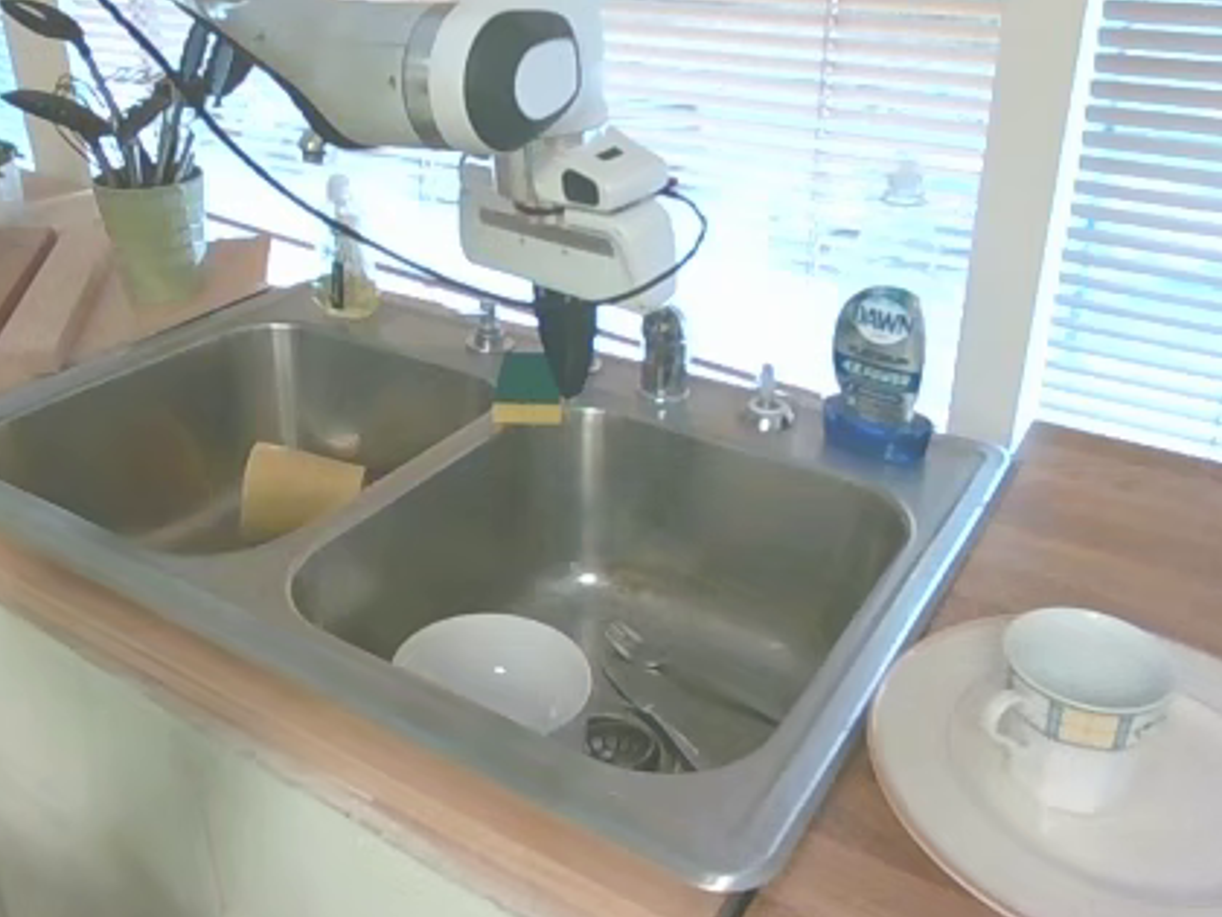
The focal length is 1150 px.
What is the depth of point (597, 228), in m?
0.786
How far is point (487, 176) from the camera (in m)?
0.873
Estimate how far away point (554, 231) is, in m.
0.832
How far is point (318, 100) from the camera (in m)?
0.732
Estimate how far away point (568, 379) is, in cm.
89.5
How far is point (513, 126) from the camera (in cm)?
69.3
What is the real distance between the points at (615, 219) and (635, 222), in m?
0.014
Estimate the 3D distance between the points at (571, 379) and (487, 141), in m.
0.251
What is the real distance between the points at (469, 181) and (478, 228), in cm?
3.7
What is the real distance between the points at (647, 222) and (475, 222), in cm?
16.9
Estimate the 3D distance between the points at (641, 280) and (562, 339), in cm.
11.9
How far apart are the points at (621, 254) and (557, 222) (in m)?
0.067
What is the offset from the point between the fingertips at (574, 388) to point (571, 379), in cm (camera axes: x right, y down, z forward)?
-0.3, -0.7, -2.1
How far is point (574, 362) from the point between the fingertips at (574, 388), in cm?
3.6
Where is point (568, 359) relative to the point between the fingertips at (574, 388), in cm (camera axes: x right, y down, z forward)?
-0.5, -2.2, -2.8
